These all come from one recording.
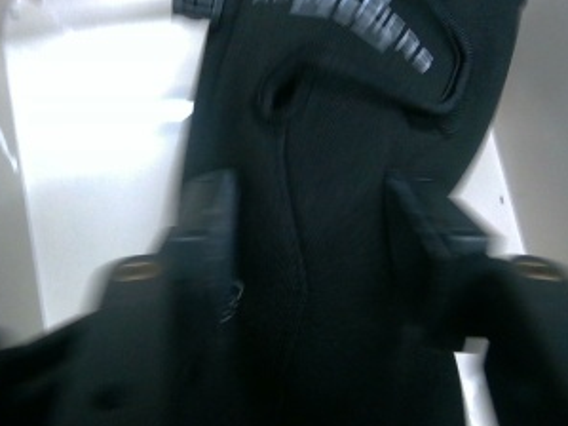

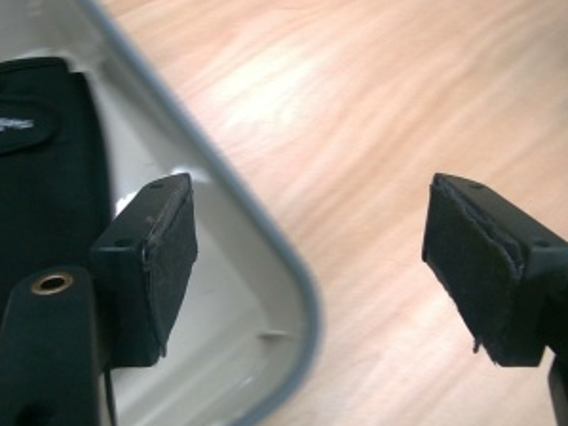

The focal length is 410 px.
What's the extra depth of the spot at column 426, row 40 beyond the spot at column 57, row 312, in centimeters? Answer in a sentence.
The spot at column 426, row 40 is more remote from the camera than the spot at column 57, row 312 by 25.5 cm.

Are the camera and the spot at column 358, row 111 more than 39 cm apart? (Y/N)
N

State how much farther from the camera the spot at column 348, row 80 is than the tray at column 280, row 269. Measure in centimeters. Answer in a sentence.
The depth offset of the spot at column 348, row 80 relative to the tray at column 280, row 269 is 5.0 cm.

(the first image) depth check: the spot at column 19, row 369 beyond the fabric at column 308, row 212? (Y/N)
N

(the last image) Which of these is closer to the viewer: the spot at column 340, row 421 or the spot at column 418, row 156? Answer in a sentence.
Between the spot at column 340, row 421 and the spot at column 418, row 156, the one closer to the camera is the spot at column 340, row 421.

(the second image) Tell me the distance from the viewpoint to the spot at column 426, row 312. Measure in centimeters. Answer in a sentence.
Along the camera's viewing axis, the spot at column 426, row 312 is 25.2 cm out.

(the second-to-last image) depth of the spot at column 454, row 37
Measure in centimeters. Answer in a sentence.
The spot at column 454, row 37 lies at roughly 10.7 cm from the camera.

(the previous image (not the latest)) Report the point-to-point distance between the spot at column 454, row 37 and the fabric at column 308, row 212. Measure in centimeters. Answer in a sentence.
From the spot at column 454, row 37 to the fabric at column 308, row 212 it is 6.0 cm.

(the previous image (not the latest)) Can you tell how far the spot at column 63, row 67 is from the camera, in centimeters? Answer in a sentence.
The camera is separated from the spot at column 63, row 67 by 14.9 cm.

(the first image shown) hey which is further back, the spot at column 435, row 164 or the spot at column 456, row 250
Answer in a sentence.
Between the spot at column 435, row 164 and the spot at column 456, row 250, the one lying at greater depth is the spot at column 435, row 164.

